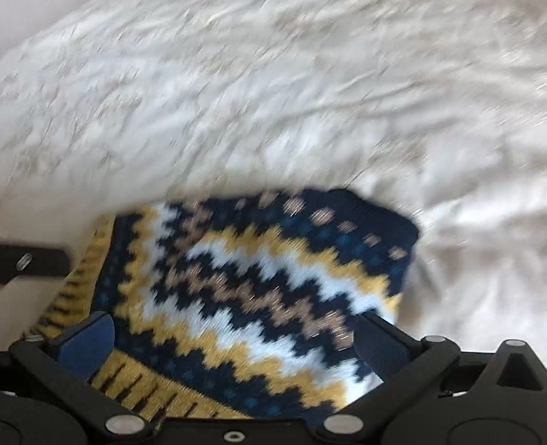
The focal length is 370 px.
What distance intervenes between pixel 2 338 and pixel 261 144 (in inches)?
12.20

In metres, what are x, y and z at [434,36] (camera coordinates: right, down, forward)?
(0.226, -0.254, 0.429)

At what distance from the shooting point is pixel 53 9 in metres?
1.202

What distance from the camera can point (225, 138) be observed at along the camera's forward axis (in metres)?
0.359

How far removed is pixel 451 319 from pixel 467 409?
7.07 inches

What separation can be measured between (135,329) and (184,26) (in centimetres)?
54.4

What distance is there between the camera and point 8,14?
3.343 ft

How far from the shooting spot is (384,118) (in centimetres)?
34.2

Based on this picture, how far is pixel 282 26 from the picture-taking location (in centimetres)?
49.9

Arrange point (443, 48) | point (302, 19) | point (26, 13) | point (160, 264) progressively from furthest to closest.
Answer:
point (26, 13) > point (302, 19) > point (443, 48) > point (160, 264)

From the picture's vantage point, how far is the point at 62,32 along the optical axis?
0.666 meters

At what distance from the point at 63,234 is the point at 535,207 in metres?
0.437

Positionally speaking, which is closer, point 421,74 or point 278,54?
point 421,74

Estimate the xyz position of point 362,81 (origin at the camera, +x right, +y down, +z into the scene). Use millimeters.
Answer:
(102, -158, 389)

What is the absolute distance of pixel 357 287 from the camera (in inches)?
7.96

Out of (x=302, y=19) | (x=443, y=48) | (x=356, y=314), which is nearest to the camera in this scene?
(x=356, y=314)

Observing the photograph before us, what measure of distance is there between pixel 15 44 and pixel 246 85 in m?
1.350

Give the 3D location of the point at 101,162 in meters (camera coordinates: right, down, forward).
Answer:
(-0.192, -0.069, 0.380)

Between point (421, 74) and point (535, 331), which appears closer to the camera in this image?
point (535, 331)

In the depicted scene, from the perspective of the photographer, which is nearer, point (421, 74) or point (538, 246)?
point (538, 246)

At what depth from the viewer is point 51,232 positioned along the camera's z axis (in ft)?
1.091

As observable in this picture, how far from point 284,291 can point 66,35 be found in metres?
0.794

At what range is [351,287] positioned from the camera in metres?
0.202
